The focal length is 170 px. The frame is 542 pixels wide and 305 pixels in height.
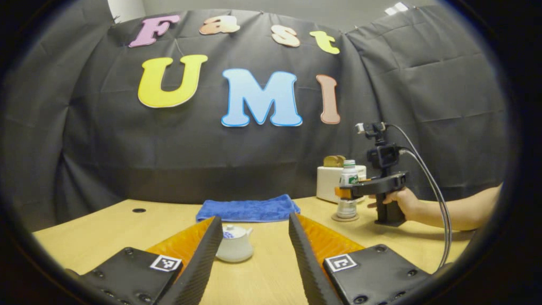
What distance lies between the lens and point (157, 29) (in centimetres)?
63.3

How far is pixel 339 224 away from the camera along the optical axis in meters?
0.462

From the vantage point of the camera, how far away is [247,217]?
522 mm

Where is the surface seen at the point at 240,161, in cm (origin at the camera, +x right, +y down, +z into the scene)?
(-13.4, 4.3, 73.3)

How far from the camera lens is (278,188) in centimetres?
77.7

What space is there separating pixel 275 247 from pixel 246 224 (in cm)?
17.4

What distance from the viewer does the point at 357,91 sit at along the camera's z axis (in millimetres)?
927

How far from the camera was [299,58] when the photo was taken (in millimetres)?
862

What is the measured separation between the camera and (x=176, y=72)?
2.194 ft

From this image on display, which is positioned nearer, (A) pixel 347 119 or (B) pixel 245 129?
(B) pixel 245 129

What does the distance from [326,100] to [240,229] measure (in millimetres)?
848

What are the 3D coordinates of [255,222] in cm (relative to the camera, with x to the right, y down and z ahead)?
(-4.6, 26.5, 51.8)

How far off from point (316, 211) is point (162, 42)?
128.2 centimetres

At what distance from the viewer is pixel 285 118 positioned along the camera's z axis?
31.47 inches

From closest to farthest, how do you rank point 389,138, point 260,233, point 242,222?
1. point 260,233
2. point 242,222
3. point 389,138

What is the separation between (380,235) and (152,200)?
35.17 inches

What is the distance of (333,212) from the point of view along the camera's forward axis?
1.892ft

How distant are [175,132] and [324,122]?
2.444 feet

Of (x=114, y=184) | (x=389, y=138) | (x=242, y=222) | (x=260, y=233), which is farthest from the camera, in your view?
(x=389, y=138)

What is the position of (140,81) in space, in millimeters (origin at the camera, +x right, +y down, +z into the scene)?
(-659, -412, 606)

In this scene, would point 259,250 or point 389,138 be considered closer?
point 259,250

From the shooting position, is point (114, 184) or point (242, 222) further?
point (114, 184)

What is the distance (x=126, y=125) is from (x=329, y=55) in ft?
4.267
